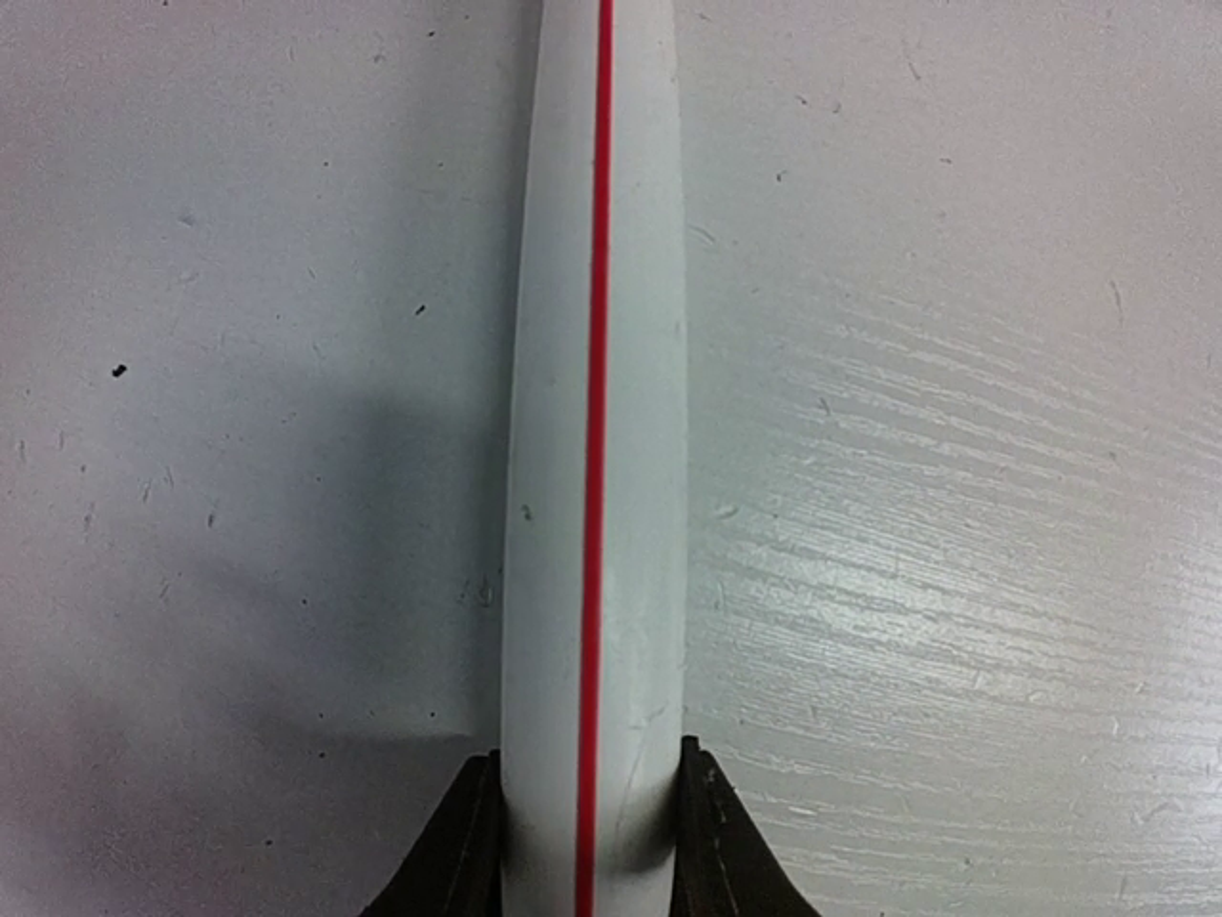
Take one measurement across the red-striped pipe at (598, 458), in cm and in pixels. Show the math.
Physical size ≈ 2.8 cm
Edge pixels: (510, 457), (686, 460)
Size in pixels = sqrt((686 - 510)^2 + (460 - 457)^2) = 176 px
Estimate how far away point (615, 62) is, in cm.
11.4
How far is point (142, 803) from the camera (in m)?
0.10
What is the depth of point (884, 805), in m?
0.09
